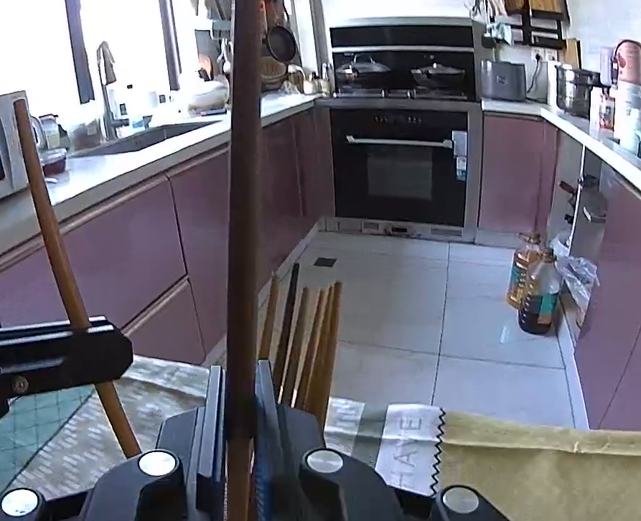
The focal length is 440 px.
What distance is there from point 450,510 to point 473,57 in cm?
270.5

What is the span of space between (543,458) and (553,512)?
0.052 meters

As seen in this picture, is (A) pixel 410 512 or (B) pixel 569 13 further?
(B) pixel 569 13

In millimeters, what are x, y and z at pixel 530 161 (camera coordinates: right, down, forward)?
(1136, -520, 2126)

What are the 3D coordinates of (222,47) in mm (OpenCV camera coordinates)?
(-513, -1220, 2256)

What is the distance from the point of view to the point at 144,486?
0.065 metres

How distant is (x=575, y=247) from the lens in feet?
5.089

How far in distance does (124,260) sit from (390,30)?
2.175m

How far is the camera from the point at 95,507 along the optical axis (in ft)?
0.186

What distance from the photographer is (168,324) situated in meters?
1.204

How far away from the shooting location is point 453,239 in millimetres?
2457

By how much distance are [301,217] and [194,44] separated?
3.670 feet

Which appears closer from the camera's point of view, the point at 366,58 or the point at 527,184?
the point at 527,184

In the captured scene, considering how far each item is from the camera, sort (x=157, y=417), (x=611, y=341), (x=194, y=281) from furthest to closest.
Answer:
(x=194, y=281)
(x=611, y=341)
(x=157, y=417)

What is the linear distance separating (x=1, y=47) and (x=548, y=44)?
9.352ft

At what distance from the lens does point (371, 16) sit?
8.234 ft

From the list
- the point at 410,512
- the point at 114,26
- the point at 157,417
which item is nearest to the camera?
the point at 410,512

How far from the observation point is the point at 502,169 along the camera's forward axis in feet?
7.223

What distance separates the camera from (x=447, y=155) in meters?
2.258

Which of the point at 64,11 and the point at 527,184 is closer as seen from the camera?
the point at 64,11

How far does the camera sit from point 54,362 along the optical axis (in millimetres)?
102

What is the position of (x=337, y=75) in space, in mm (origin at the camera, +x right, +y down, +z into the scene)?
(132, -1064, 2405)

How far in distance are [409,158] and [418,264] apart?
57.5 centimetres
